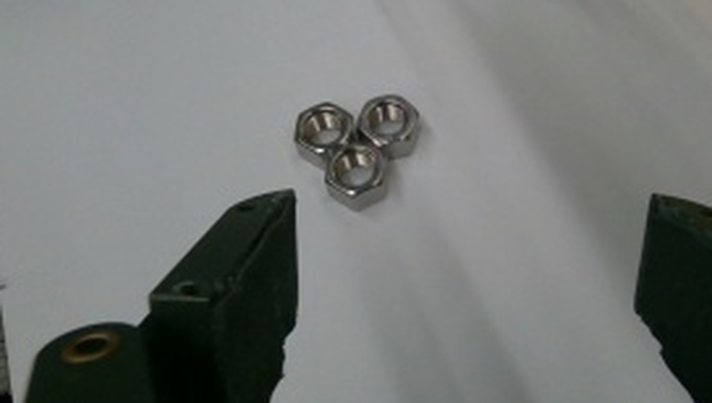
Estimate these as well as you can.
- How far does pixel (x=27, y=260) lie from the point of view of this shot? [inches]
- around 8.8 in
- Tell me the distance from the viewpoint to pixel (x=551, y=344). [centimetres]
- around 17.8 cm
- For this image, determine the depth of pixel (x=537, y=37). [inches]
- around 9.1 in
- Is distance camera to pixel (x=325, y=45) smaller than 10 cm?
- no
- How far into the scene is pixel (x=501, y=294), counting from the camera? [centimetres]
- around 18.8 cm
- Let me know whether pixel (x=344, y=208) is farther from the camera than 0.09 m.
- yes
